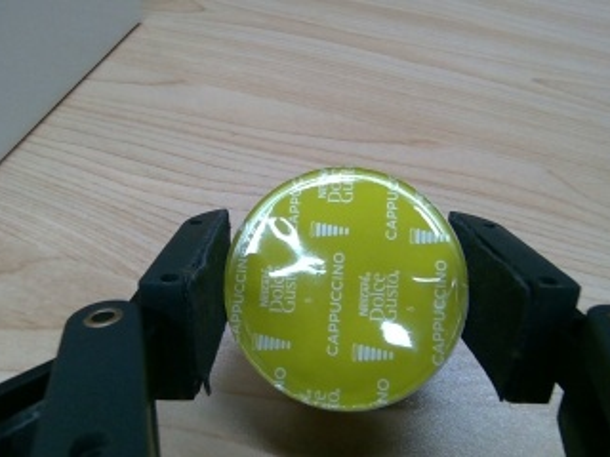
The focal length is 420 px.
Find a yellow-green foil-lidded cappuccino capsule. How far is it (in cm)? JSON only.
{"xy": [345, 290], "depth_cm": 8.1}
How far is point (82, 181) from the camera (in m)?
0.150
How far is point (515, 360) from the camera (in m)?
0.072
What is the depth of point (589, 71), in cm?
20.5
